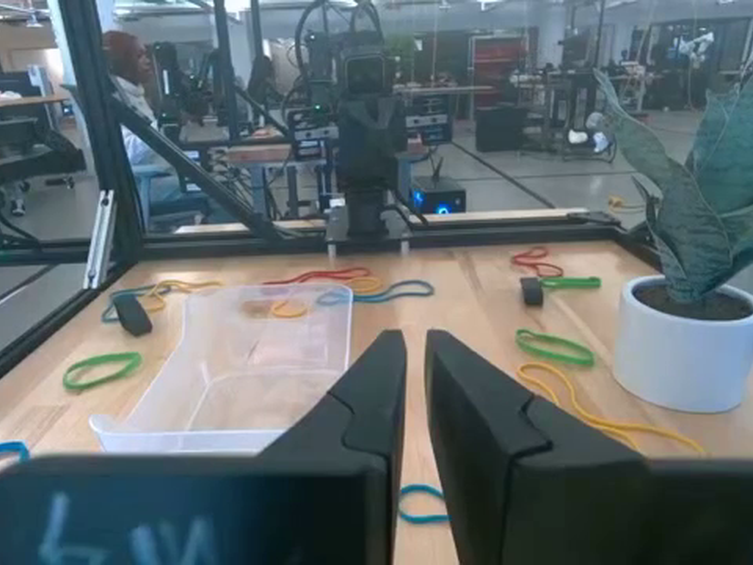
Prompt: If I'm looking through this camera, how far away is the white pot at x=683, y=355? Report lengths in inches.
Response: 14.5

Prompt: Sideways distance, fingertips to the white pot at x=683, y=355? Report lengths in inches. Positive means right.
Response: +8.7

